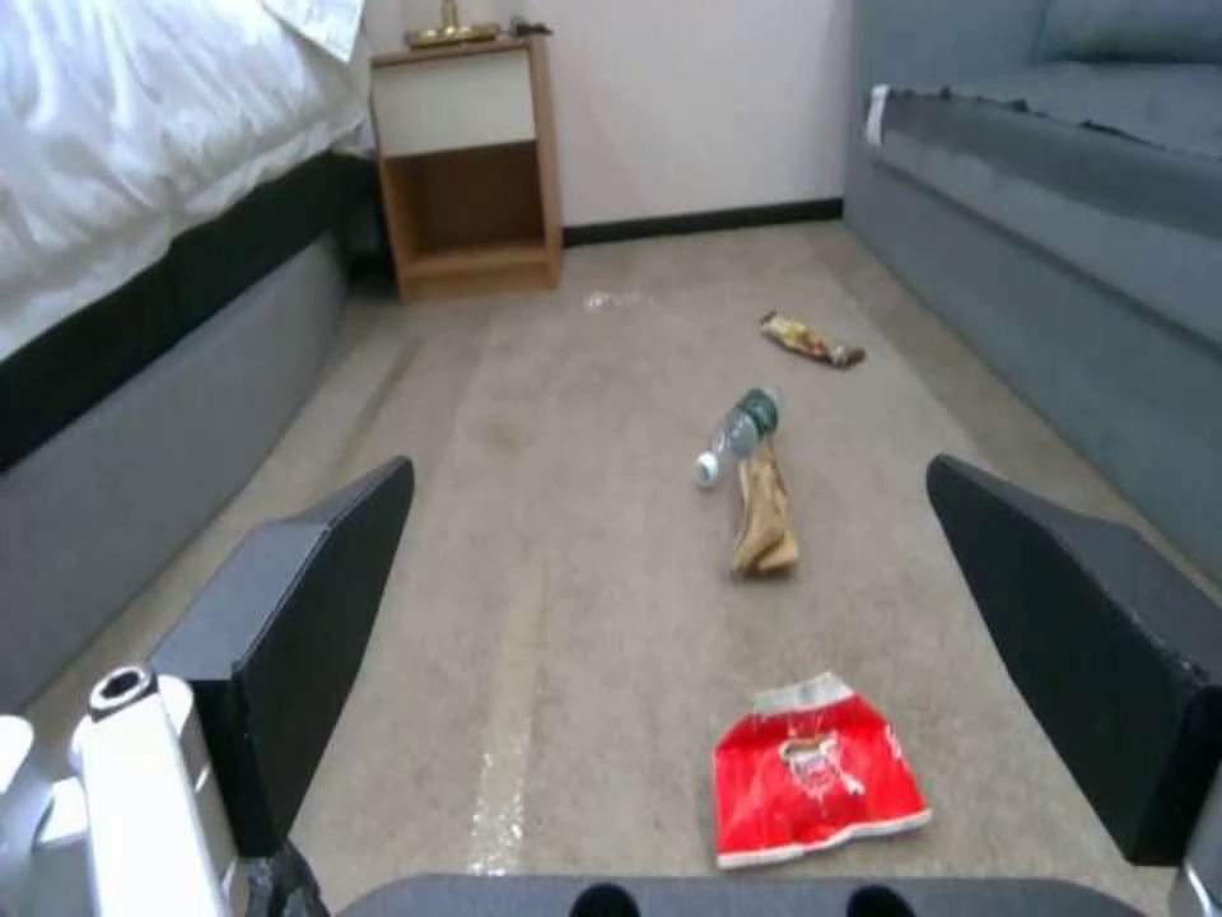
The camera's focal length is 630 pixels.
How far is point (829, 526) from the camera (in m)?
0.776
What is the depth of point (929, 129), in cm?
116.1
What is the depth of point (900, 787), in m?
0.481
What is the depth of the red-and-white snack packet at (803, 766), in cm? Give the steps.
Actual size ≈ 15.0 cm
Opposite edges: (716, 788), (899, 743)
Size in pixels = √((899 - 716)² + (788 - 743)²) = 188 px
Depth = focal length · actual size / size in pixels = 630 · 15.0 / 188 = 50.3 cm
